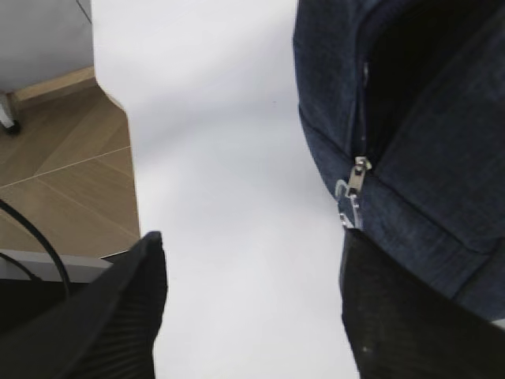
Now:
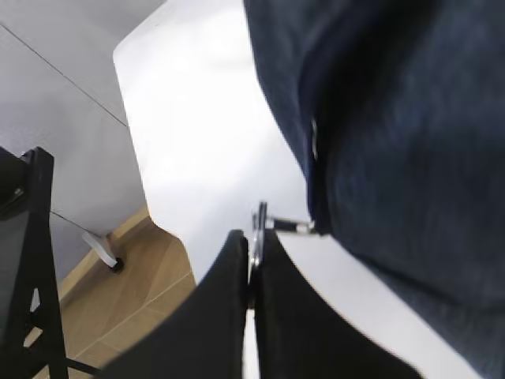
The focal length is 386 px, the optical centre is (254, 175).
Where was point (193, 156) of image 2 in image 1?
[158, 34]
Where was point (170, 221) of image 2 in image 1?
[119, 88]
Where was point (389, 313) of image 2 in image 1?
[300, 213]
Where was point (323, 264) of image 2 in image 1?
[258, 165]
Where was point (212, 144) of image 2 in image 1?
[181, 28]
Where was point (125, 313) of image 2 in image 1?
[11, 178]
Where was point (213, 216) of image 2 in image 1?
[166, 97]
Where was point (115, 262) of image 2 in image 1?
[12, 124]
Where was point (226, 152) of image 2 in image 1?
[194, 42]
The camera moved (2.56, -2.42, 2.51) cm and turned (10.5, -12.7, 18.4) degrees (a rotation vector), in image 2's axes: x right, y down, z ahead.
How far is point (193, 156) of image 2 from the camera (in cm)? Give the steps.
Match in image 1: (158, 34)
Lens distortion: small
With the camera's turn undone = (158, 34) rotated by (-10.5, 12.7, -18.4) degrees = (221, 134)
Disparity in x = 221 - 193 = 28 px
Pixels from centre = 221 - 254 = -33 px
Depth = (focal length * move right - pixels from centre * move ahead) / disparity = (386 * 2.56 - (-33) * 2.51) / 28 = (988.16 - (-82.83)) / 28 = 1070.99 / 28 = 38.2 cm
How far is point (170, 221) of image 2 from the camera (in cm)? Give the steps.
Match in image 1: (119, 88)
Lens distortion: small
With the camera's turn undone = (119, 88) rotated by (-10.5, 12.7, -18.4) degrees = (202, 192)
Disparity in x = 202 - 170 = 32 px
Pixels from centre = 202 - 254 = -52 px
Depth = (focal length * move right - pixels from centre * move ahead) / disparity = (386 * 2.56 - (-52) * 2.51) / 32 = (988.16 - (-130.52)) / 32 = 1118.68 / 32 = 35.0 cm
